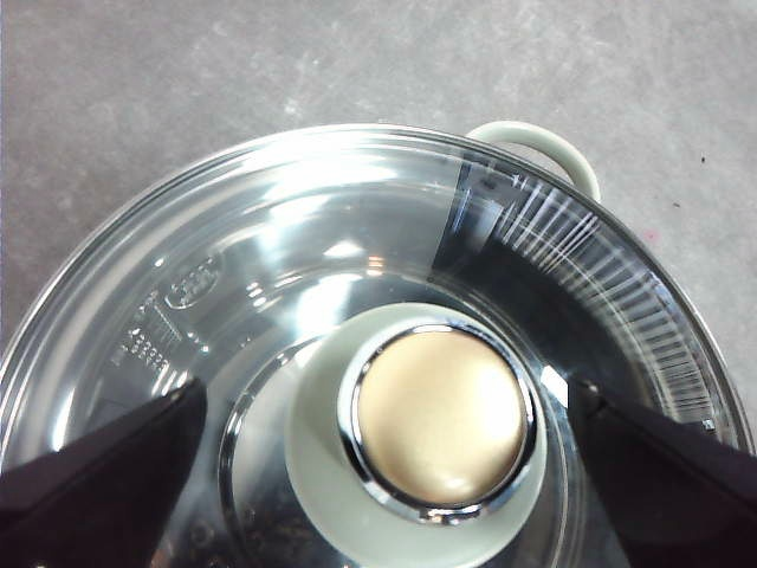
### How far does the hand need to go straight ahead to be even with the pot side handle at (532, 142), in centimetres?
14.4 cm

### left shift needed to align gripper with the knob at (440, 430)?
no

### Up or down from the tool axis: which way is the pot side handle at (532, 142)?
up

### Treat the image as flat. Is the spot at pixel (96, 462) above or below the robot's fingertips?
below

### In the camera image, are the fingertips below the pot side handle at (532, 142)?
yes

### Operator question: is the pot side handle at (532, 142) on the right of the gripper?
yes

